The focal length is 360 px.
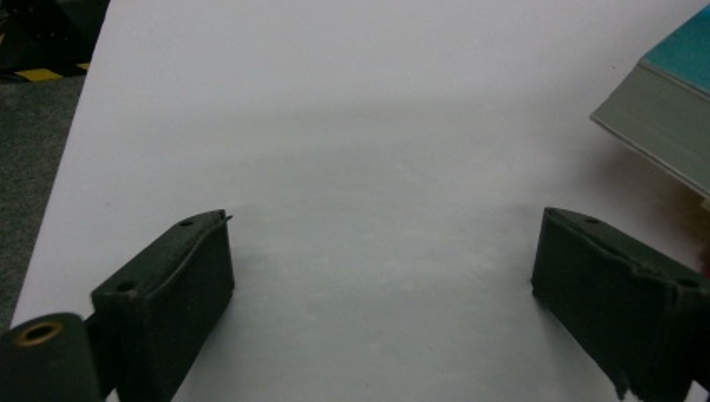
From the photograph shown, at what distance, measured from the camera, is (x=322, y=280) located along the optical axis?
10.2 centimetres

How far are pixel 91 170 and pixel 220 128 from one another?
4.3 centimetres

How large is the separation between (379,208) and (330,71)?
2.41 inches

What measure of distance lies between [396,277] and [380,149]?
0.04m

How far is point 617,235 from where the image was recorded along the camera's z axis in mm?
71

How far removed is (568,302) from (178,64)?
0.495 feet

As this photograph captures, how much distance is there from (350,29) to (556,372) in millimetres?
140

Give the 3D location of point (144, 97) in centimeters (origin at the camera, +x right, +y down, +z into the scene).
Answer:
(-7.8, -3.8, 13.3)

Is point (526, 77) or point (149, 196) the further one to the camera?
point (526, 77)

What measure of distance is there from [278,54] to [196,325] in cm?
11.0

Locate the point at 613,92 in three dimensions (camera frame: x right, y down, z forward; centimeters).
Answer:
(6.2, -2.6, 8.7)

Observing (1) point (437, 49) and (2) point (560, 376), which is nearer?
(2) point (560, 376)

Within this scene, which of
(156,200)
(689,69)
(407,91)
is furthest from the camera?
(407,91)

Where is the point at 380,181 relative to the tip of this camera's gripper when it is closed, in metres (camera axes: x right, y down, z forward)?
(-0.001, -0.014, 0.003)

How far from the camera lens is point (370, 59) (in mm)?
142

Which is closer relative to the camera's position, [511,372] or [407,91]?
[511,372]

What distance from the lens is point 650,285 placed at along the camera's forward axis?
0.06 meters

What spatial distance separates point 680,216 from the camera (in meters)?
0.11

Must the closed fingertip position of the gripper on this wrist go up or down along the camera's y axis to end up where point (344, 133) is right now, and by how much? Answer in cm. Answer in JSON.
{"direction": "up", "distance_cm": 3.1}

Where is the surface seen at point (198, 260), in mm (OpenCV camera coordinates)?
(-32, 12, 73)

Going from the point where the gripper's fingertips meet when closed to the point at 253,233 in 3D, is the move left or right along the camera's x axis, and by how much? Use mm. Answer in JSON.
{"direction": "left", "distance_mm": 40}

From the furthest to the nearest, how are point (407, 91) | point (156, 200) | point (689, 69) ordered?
point (407, 91), point (156, 200), point (689, 69)

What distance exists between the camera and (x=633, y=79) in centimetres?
8.2

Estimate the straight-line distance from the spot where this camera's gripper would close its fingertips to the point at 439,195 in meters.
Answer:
0.02

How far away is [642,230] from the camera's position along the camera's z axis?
0.11 metres

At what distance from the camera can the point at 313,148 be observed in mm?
123

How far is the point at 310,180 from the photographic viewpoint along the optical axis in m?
0.12
